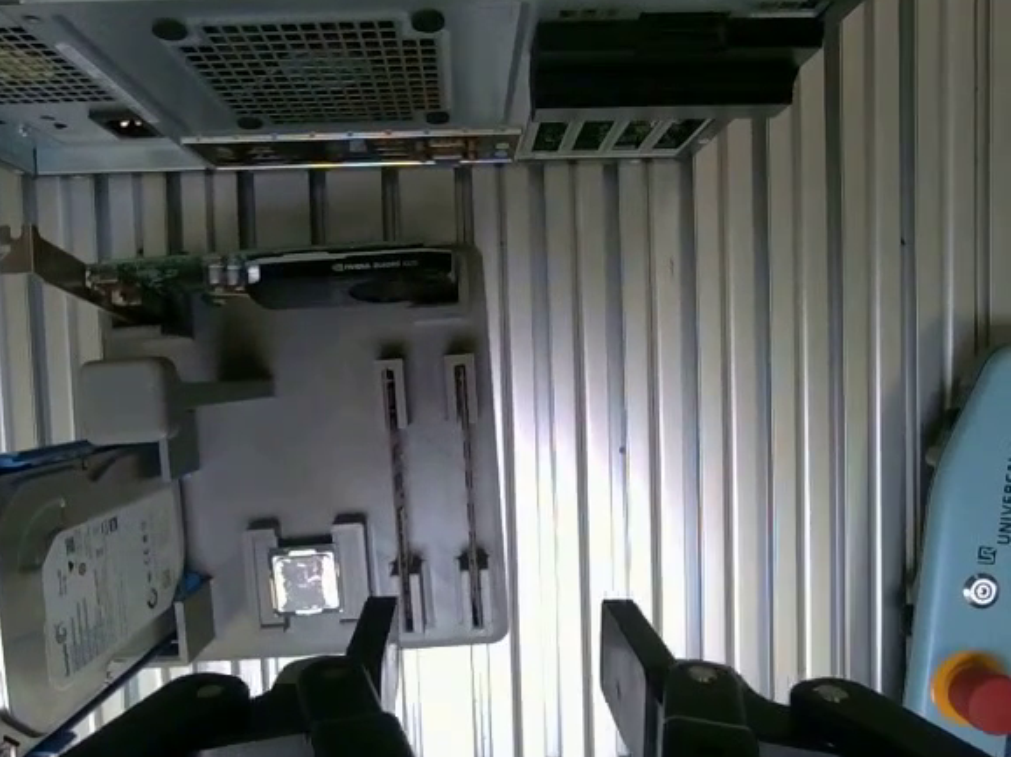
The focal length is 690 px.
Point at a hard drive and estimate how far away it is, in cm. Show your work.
Position in the image: (56, 553)
Edges: (49, 461), (62, 727)
Size in pixels = sqrt((62 - 49)^2 + (727 - 461)^2) = 266 px
Actual size ≈ 10.1 cm
Distance from the camera = focal length * actual size / size in pixels = 690 * 10.1 / 266 = 26.2 cm
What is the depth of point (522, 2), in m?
0.205
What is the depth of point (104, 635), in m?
0.290
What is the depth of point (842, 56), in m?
0.363
